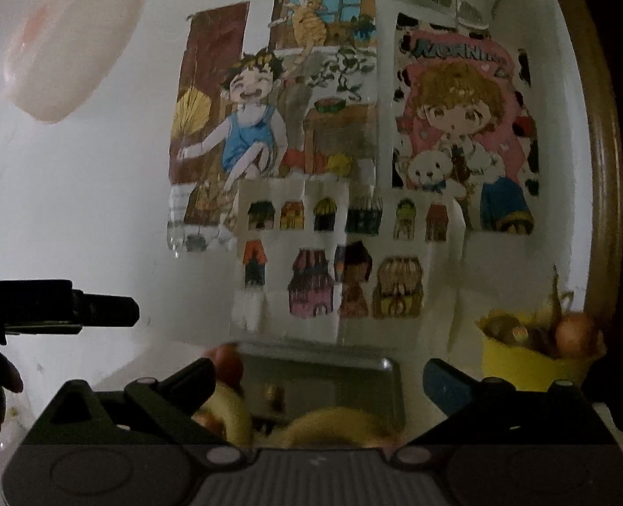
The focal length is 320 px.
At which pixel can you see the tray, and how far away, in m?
[386,373], 0.481 m

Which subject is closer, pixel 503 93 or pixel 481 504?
pixel 481 504

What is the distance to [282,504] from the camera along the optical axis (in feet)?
0.126

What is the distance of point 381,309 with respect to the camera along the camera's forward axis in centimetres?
50.9

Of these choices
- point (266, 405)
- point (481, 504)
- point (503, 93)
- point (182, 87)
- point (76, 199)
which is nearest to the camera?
point (481, 504)

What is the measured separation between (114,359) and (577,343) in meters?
0.867

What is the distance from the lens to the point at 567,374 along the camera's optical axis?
0.926ft

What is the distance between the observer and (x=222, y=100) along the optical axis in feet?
1.749

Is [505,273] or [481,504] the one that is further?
[505,273]

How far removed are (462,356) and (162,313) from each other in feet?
1.877

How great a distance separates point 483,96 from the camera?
0.455m

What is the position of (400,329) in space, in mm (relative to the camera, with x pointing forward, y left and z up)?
(509, -147, -124)

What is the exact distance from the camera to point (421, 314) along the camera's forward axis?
19.80 inches

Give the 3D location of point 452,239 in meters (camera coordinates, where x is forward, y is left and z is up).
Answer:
(0.489, -0.226, 0.025)

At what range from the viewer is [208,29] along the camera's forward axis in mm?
528

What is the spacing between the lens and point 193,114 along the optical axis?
0.544 metres

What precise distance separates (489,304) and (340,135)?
376 millimetres

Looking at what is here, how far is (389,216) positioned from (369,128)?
0.488ft
